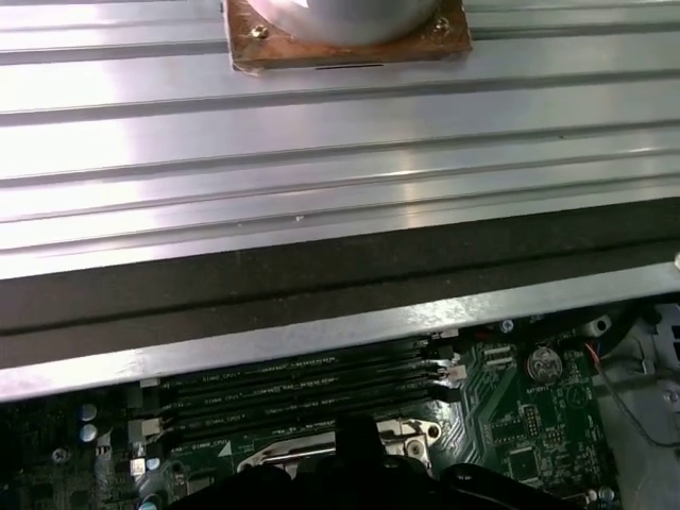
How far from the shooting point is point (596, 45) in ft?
0.998

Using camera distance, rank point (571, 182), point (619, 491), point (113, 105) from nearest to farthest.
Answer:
point (619, 491), point (113, 105), point (571, 182)

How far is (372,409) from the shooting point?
0.695ft

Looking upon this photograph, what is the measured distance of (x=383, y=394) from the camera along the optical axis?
0.699 ft

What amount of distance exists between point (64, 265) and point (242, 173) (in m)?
0.112

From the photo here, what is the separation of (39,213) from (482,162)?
0.887ft

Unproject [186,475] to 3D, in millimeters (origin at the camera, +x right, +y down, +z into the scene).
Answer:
(-72, 101, 196)

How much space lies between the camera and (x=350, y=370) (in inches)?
8.39

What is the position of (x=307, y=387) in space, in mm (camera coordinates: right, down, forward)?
(-16, 63, 209)

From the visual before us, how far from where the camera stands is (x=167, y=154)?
248mm

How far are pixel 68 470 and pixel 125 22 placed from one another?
0.255 meters

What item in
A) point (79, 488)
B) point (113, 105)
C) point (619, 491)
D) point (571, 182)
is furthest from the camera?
point (571, 182)

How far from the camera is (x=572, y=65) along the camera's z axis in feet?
0.976

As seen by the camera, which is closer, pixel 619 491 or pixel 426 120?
pixel 619 491

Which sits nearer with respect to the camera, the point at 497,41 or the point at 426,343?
the point at 426,343

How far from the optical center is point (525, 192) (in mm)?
283

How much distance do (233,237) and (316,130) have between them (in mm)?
85

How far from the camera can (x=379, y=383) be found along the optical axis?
0.701 feet

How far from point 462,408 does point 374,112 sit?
0.186 m

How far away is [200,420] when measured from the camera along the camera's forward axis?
0.655 ft

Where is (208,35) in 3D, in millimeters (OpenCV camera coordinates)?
(-83, -142, 264)

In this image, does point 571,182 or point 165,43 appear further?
point 571,182

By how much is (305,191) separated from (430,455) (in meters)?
0.163
